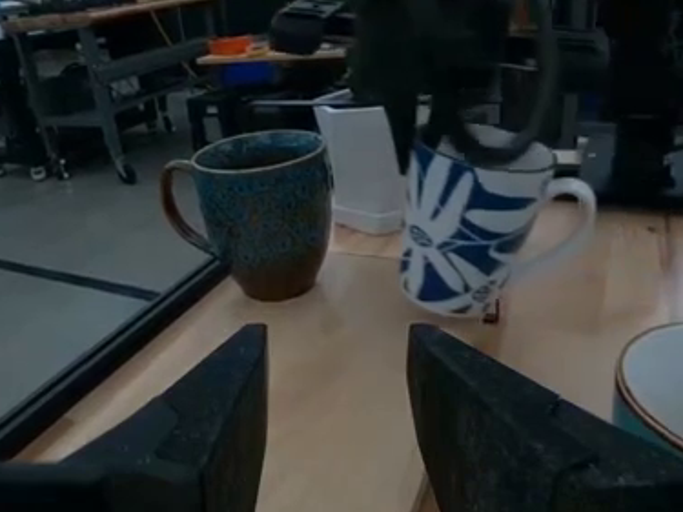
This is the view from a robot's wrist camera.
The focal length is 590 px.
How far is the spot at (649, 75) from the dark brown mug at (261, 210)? approximately 0.427 m
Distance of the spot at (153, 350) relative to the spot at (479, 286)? approximately 0.274 m
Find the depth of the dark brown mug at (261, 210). approximately 0.402 m
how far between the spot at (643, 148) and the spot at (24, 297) approximately 2.341 m
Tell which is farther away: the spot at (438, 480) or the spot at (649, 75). the spot at (649, 75)
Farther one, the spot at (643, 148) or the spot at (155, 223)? the spot at (155, 223)
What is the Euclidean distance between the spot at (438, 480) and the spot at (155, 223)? approximately 2.963 m
